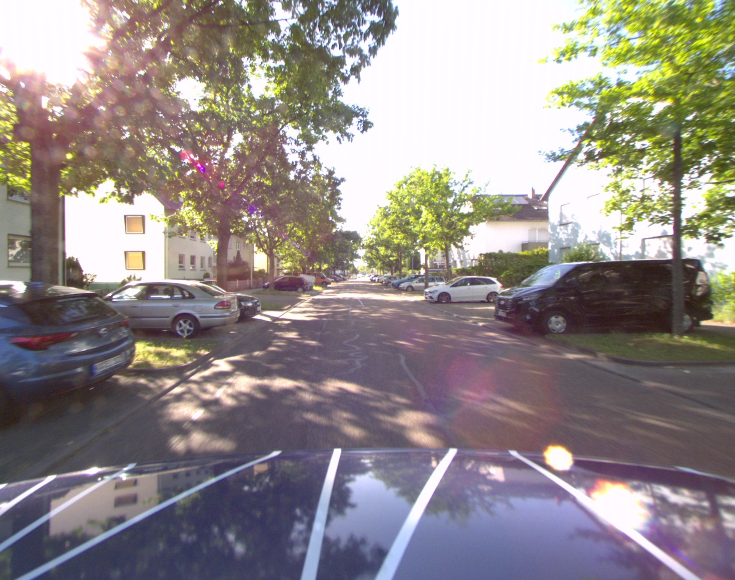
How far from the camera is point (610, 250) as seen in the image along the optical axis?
19.0 metres

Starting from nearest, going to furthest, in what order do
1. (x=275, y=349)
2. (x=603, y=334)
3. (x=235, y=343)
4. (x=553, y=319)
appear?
1. (x=275, y=349)
2. (x=235, y=343)
3. (x=553, y=319)
4. (x=603, y=334)

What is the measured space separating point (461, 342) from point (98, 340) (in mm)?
7539

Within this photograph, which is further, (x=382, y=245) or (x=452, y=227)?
(x=382, y=245)

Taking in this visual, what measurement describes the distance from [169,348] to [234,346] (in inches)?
57.1

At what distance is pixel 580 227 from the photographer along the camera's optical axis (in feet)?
69.8

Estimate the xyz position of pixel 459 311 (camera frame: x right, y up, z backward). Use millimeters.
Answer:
(4174, -975, -16338)

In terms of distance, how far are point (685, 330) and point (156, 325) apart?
44.3 ft

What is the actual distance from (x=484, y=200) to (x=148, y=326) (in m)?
19.4

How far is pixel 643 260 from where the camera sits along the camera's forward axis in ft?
56.1

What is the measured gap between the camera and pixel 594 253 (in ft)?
61.8

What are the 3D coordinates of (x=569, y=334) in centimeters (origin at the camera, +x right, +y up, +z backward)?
(561, -123, -1024)

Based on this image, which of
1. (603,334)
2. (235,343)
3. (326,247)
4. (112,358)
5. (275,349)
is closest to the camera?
(112,358)

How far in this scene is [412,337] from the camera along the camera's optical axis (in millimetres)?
9272

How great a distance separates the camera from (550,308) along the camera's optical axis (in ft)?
29.7

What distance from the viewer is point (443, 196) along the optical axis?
68.9ft

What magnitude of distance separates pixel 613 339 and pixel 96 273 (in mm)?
31587

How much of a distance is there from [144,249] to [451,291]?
23.5 meters

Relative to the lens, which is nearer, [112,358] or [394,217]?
[112,358]

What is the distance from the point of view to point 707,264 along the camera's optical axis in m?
14.3

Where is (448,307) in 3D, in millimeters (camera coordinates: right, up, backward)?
(4031, -895, -17949)

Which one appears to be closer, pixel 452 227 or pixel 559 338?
pixel 559 338

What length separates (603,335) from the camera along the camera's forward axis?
10.3 metres
